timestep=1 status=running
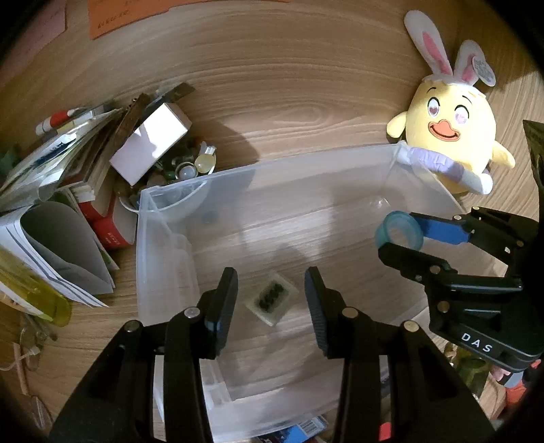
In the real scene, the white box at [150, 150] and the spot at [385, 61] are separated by 311mm, point to point.
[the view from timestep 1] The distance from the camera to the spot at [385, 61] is 197mm.
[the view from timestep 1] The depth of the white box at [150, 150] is 146mm.
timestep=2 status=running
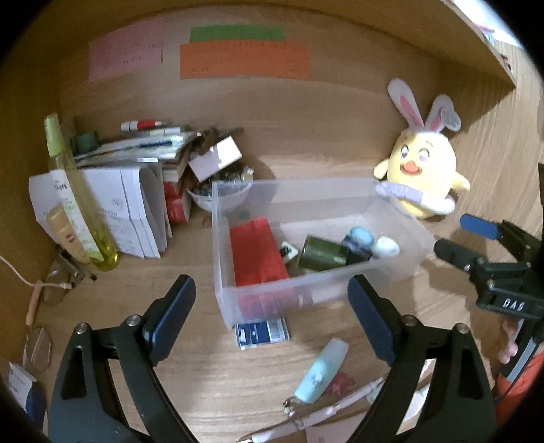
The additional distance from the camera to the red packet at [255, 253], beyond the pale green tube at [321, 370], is 85mm.
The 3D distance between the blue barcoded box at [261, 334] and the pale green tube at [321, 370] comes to 69mm.
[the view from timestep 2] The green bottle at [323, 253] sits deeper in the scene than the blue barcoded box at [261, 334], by 47mm.
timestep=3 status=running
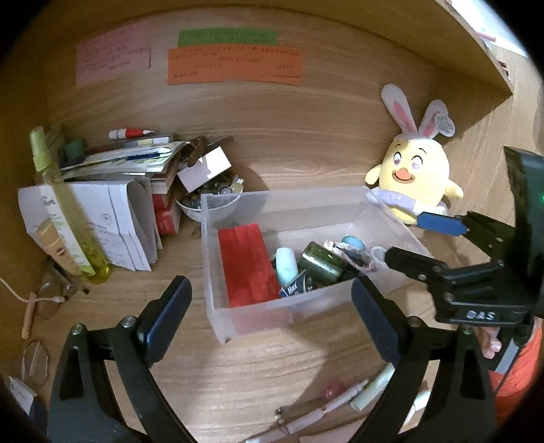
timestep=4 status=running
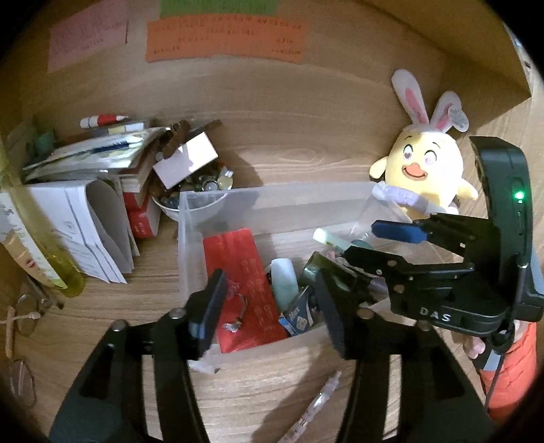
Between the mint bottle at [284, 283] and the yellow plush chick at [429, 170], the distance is 281mm.
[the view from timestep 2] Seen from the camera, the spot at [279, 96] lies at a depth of 303mm.
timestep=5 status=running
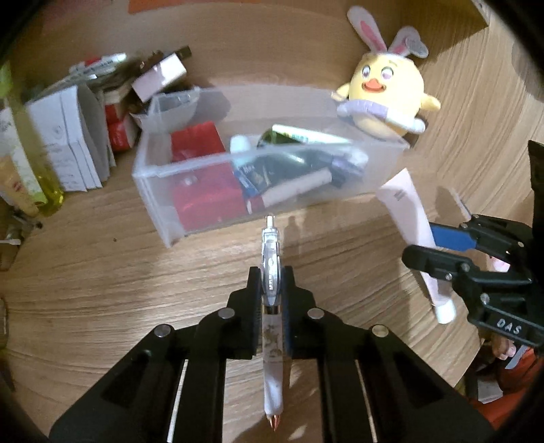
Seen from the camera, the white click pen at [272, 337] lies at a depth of 106mm.
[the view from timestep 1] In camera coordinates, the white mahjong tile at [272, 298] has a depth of 146mm.
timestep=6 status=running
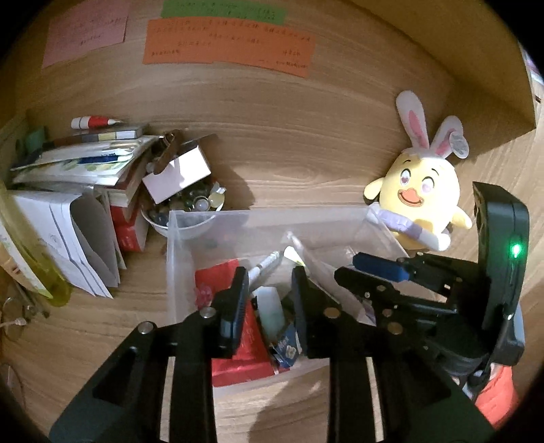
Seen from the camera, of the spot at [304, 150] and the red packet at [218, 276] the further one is the spot at [304, 150].
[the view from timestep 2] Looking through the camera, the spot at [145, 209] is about 203mm away.
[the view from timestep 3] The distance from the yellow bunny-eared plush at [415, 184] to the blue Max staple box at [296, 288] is 279mm.
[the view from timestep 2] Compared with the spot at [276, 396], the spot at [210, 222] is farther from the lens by 178mm.
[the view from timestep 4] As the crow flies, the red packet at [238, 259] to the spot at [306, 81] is 255mm.
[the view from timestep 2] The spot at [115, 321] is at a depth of 172mm.
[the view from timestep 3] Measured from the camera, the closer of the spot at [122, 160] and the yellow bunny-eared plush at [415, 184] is the spot at [122, 160].
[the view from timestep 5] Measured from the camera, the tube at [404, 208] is 133mm away.
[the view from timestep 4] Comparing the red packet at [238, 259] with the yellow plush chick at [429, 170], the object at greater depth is the yellow plush chick.
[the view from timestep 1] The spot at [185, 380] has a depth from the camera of 43mm.
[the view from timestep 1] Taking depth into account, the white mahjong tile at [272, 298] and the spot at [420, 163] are 193mm apart.
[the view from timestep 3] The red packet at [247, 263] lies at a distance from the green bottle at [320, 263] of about 83mm.
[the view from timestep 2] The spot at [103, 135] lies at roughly 261mm from the camera.
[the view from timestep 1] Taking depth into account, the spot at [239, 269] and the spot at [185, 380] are 140mm apart.
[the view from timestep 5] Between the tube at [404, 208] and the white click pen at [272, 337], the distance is 127mm.
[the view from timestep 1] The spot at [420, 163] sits 170mm from the camera.
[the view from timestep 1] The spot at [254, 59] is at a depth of 174mm.
